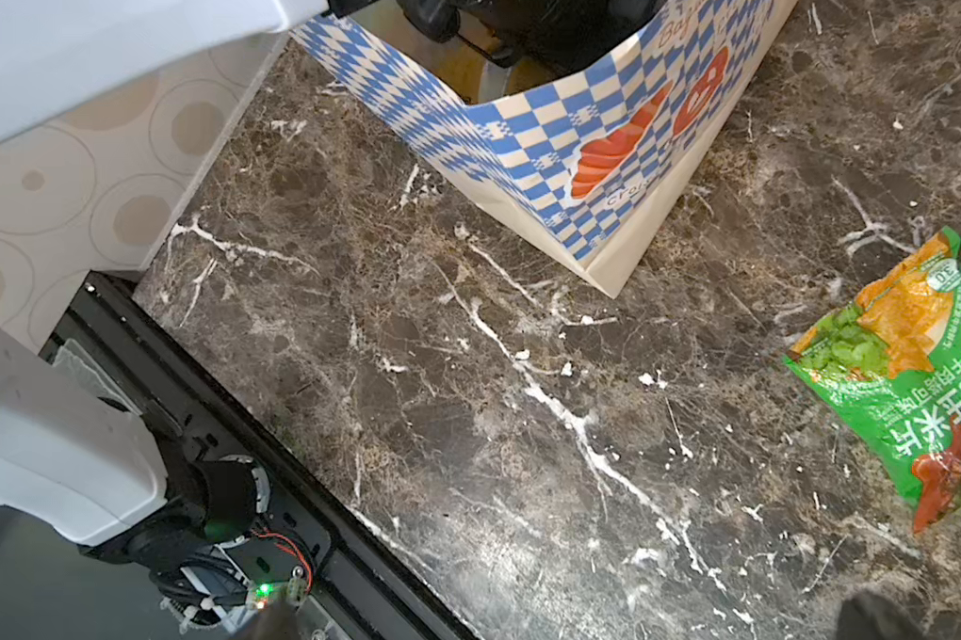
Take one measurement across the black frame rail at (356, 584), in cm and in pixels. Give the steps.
Real size ≈ 6.5 cm
Edges: (330, 612), (389, 552)
Size in the image = √((389 - 330)² + (612 - 552)²) = 84 px
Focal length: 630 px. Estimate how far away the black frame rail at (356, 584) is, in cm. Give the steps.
Distance = focal length · real size / size in the image = 630 · 6.5 / 84 = 48.8 cm
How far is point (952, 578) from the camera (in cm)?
39.0
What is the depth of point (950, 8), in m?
0.470
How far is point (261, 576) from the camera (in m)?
0.510
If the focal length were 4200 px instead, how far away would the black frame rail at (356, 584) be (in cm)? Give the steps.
Distance = focal length · real size / size in the image = 4200 · 6.5 / 84 = 325.0 cm
